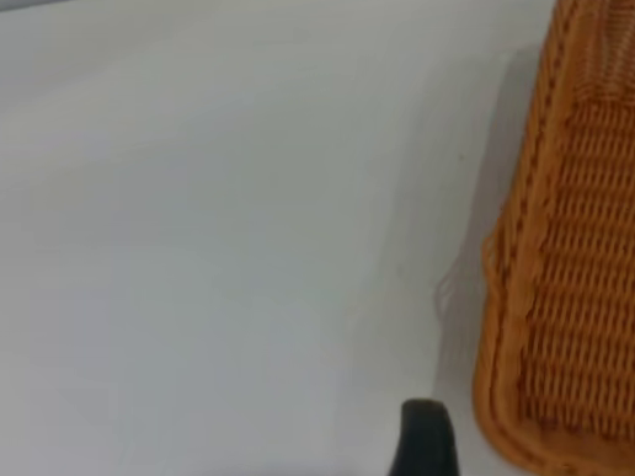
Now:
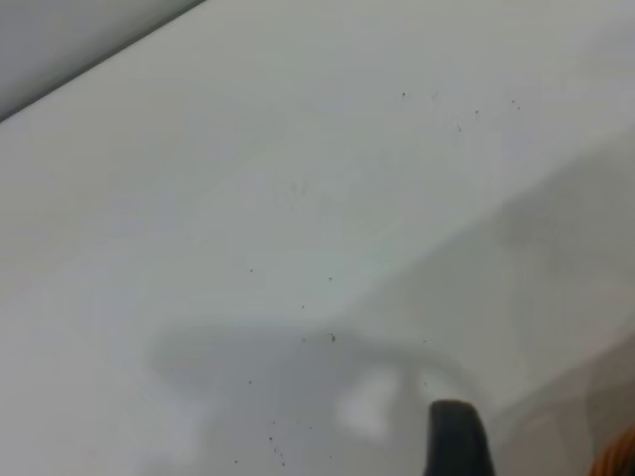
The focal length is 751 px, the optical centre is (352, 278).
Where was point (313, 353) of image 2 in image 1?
[442, 168]
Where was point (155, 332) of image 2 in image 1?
[344, 119]
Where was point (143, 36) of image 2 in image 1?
out of view
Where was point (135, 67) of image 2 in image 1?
out of view
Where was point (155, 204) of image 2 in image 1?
[373, 44]
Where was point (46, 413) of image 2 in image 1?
[259, 141]
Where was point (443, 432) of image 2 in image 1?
on the gripper
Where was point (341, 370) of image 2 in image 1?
[458, 186]
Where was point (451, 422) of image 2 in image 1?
on the gripper
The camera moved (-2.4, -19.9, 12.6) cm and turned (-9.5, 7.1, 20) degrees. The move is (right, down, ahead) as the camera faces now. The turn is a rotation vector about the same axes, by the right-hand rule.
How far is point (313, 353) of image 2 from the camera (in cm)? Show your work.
Match in image 1: (442, 168)
Lens distortion: small
With the camera's turn undone = (442, 168) rotated by (9.5, -7.1, -20) degrees = (285, 30)
Parallax in y = 30 - 353 = -323 px
Pixels from centre = 30 - 278 = -248 px
Depth = (focal length * move down - pixels from centre * move ahead) / parallax = (751 * (-19.9) - (-248) * 12.6) / (-323) = (-14944.9 - (-3124.8)) / (-323) = -11820.1 / (-323) = 36.6 cm
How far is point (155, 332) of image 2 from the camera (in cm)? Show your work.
Match in image 1: (344, 119)
Lens distortion: small
With the camera's turn undone = (344, 119) rotated by (9.5, -7.1, -20) degrees = (169, 12)
Parallax in y = 12 - 332 = -320 px
Pixels from centre = 12 - 278 = -266 px
Depth = (focal length * move down - pixels from centre * move ahead) / parallax = (751 * (-19.9) - (-266) * 12.6) / (-320) = (-14944.9 - (-3351.6)) / (-320) = -11593.3 / (-320) = 36.2 cm
